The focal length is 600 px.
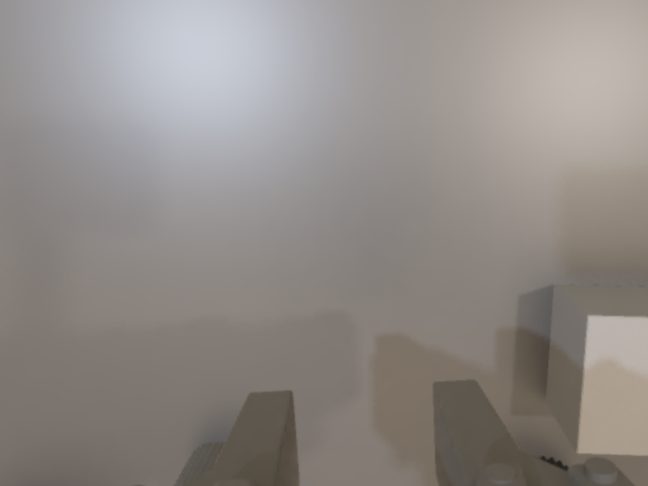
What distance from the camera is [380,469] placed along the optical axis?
0.218 metres

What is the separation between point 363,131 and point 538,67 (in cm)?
5.9

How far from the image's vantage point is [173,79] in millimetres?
197

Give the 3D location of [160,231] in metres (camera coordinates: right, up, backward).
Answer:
(-0.055, 0.004, -0.207)

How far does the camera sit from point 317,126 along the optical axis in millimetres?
196

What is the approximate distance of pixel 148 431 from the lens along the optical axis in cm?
22.2

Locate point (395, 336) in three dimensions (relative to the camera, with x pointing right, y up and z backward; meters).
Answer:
(0.025, -0.032, -0.208)

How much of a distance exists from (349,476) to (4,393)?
12.5 cm

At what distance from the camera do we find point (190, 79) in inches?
7.73

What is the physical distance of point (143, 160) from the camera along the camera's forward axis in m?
0.203

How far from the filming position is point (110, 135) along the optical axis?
0.202 meters

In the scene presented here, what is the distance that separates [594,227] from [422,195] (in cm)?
5.8

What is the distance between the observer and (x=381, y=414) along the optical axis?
214 millimetres

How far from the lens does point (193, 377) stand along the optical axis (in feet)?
0.712

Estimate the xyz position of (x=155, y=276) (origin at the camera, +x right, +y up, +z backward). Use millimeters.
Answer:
(-57, -11, -211)
